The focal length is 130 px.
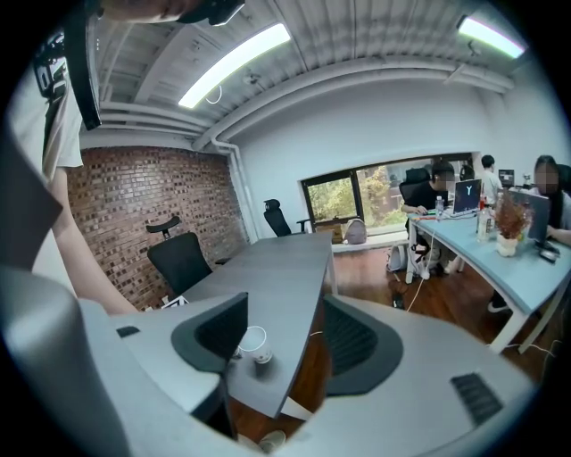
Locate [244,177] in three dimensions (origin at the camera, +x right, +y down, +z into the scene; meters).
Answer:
(-0.755, -0.875, 2.215)

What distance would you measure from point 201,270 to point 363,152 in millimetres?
2574

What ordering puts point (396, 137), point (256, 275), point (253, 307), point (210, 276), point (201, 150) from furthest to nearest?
point (201, 150) → point (396, 137) → point (210, 276) → point (256, 275) → point (253, 307)

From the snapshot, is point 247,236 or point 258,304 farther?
point 247,236

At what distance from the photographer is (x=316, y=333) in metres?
0.954

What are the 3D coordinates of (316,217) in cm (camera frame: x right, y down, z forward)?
(53.0, -17.9, 241.4)

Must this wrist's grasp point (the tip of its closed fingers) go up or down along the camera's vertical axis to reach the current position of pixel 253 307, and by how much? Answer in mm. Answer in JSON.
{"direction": "down", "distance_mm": 273}

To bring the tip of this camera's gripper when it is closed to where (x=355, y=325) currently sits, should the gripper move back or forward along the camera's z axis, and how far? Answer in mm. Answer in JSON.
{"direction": "back", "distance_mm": 48}

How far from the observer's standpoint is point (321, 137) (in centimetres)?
181.6

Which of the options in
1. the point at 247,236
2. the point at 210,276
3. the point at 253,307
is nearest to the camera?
the point at 253,307

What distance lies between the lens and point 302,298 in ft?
1.589

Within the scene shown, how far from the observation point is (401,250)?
3.900ft

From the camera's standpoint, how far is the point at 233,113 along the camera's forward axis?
1.452 metres

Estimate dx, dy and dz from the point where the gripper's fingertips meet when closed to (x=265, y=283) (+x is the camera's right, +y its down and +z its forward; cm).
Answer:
(-10.2, 22.9, 53.5)

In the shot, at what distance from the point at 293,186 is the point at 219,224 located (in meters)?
1.425

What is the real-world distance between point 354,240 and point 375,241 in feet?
1.098

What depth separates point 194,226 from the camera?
174.6cm

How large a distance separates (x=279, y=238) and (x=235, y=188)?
1.836 m

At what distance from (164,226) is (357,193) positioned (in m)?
2.557

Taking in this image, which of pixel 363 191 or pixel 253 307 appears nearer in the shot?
pixel 253 307

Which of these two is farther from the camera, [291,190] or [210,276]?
[291,190]

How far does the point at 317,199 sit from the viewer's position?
2.313 meters

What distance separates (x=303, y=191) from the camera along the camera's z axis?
2.306 m

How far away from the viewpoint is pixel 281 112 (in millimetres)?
1849

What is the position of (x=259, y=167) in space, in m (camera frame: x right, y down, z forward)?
(-0.501, -1.070, 2.264)

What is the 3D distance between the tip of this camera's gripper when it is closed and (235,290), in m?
0.640

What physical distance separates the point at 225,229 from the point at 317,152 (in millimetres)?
2015
